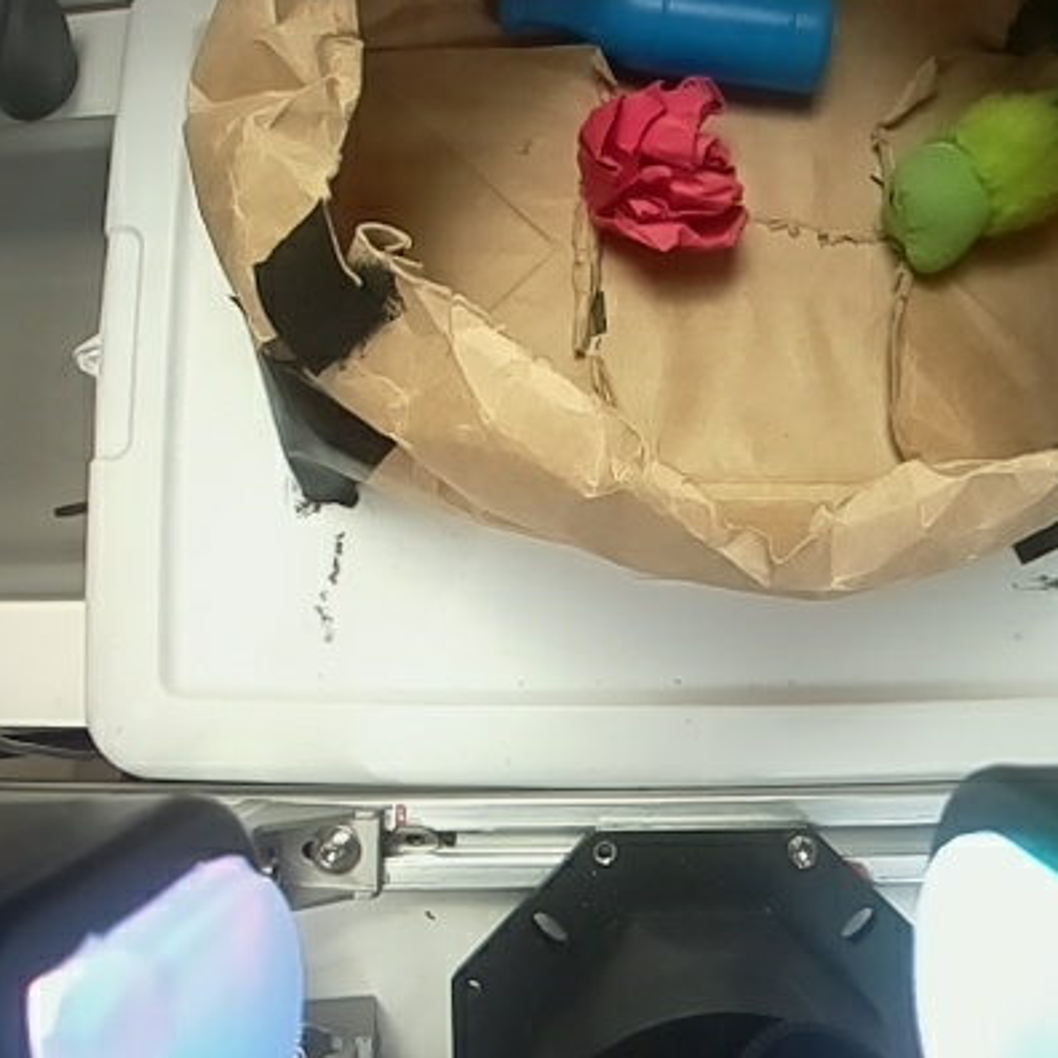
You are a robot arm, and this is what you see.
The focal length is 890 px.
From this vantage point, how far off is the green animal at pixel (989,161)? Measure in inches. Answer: 10.5 inches
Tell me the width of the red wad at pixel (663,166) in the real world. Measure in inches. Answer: 1.9 inches
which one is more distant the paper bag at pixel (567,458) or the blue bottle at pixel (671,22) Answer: The blue bottle
